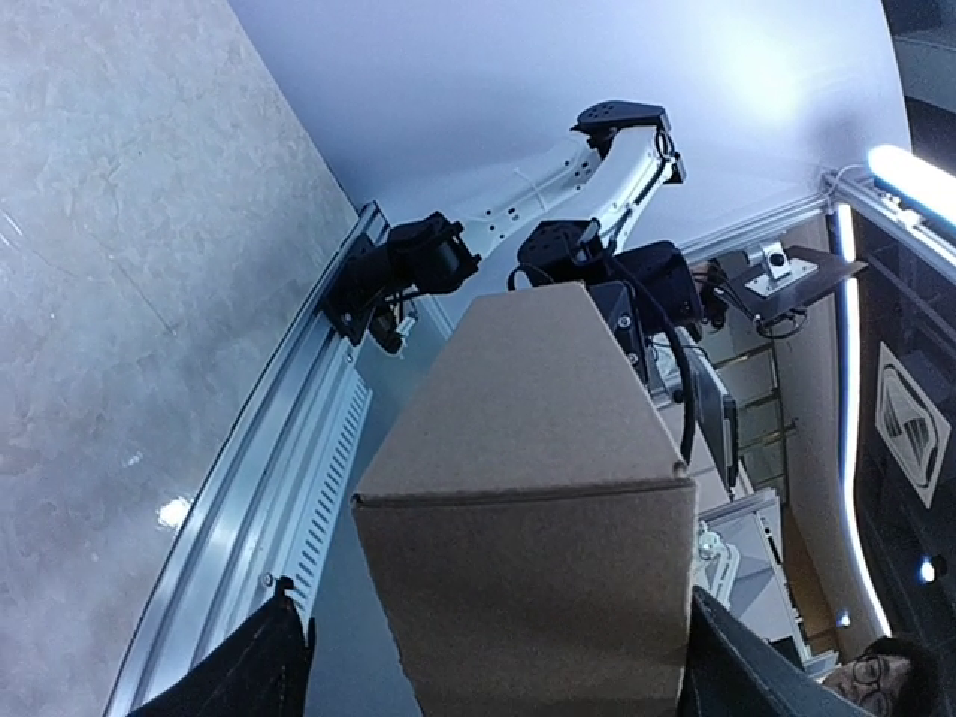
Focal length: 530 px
wrist-cam fingertip alignment to the box located at (523,504) (millimetres) ... right 4, then up 41
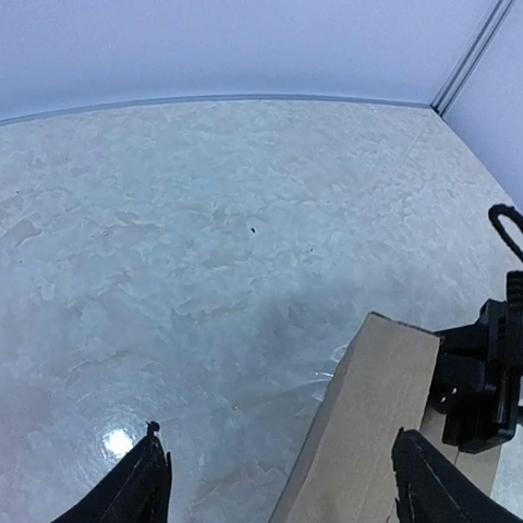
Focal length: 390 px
wrist-cam fingertip alignment to the cardboard located at (341,482) (millimetres) ... right 33, then down 93
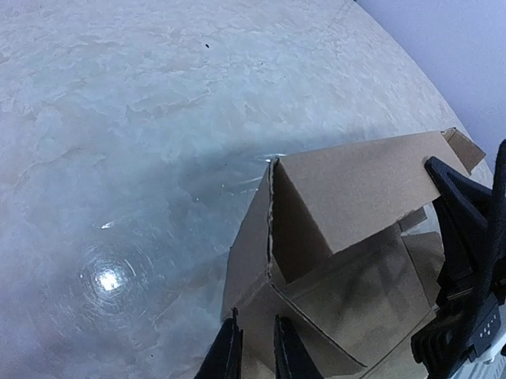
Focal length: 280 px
wrist-cam fingertip alignment to the box located at (322,258) (millimetres) ... right 27, then up 13
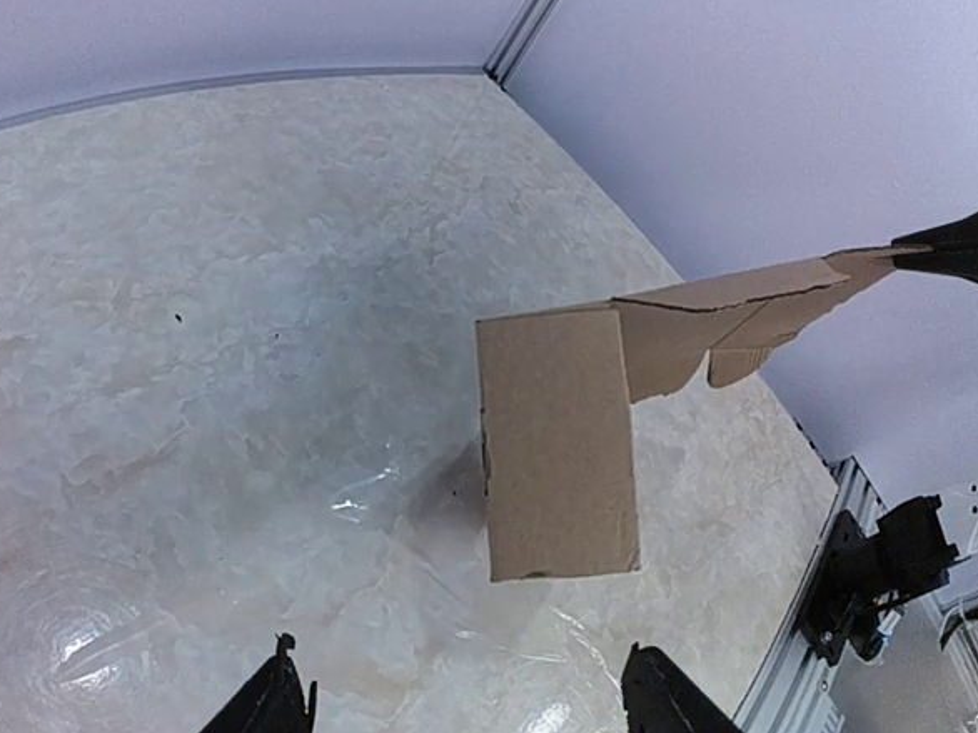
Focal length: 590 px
wrist-cam fingertip alignment to the cardboard located at (564,371) (millimetres) ... right 36, then up 5
